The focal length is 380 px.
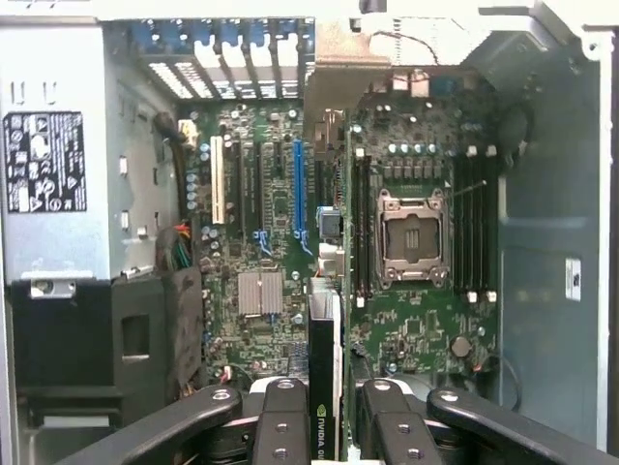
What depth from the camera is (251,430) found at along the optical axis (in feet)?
0.31

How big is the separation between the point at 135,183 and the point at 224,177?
112 mm

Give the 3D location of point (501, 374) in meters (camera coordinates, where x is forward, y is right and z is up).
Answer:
(0.394, 0.201, -0.143)

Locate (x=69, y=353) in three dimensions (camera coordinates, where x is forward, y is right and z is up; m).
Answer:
(0.245, -0.156, -0.075)

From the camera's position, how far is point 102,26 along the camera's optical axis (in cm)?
24.2

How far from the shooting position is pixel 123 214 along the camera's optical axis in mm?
267

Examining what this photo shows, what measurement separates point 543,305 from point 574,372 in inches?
2.39

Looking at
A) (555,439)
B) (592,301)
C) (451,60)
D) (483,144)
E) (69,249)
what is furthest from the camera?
(483,144)

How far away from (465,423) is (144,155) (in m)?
0.30

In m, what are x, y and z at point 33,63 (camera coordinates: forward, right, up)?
(0.240, -0.175, 0.110)

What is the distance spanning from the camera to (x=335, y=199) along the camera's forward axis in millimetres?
386

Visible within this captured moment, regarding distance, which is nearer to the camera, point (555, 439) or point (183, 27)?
point (555, 439)

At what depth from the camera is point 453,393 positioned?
0.10 meters

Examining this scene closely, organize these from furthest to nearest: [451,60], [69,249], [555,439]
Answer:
[451,60], [69,249], [555,439]

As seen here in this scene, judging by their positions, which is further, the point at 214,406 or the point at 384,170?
the point at 384,170

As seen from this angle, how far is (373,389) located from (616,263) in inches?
9.29

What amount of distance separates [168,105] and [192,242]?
0.13 metres

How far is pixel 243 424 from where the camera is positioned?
0.09m

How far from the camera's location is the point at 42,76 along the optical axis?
240 mm

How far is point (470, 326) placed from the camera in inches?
15.80

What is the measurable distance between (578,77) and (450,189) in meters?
0.15

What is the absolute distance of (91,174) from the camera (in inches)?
9.55

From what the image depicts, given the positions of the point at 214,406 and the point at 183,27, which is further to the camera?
the point at 183,27
